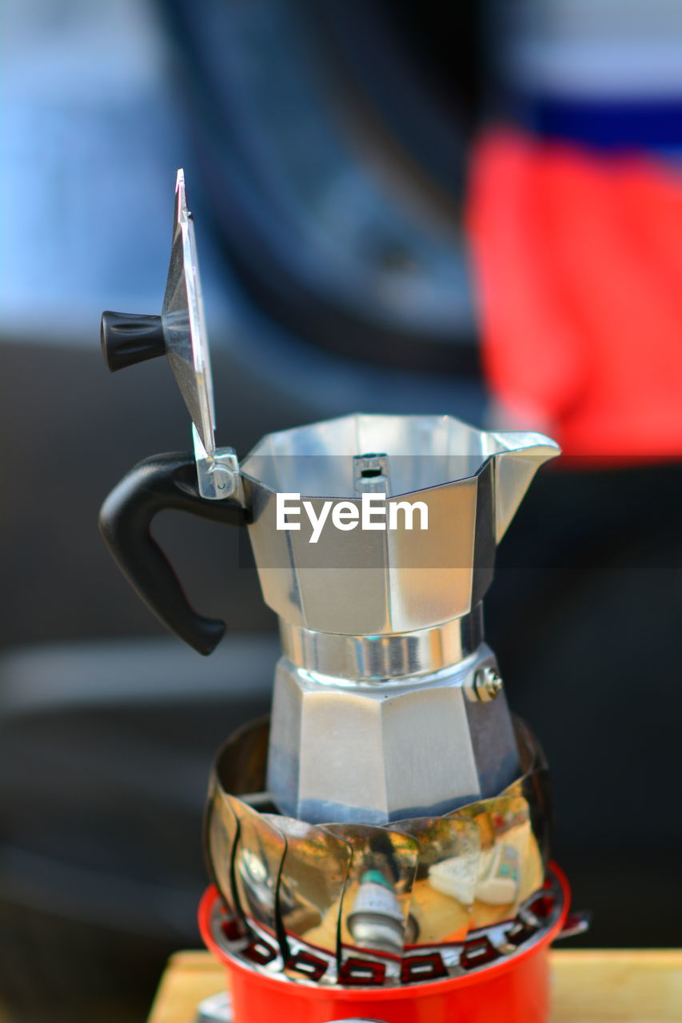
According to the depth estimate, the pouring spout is 55.6 cm from the camera.
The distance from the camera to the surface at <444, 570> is 53.4 cm.
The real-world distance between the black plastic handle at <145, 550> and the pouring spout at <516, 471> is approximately 13.0 cm.
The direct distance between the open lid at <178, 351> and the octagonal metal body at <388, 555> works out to 9.5 cm.
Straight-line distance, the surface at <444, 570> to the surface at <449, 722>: 5.5 cm.
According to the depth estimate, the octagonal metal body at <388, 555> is 52.5 cm from the camera.
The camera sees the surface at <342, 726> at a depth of 54.7 cm.
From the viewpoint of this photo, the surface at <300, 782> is 56.0 cm away.
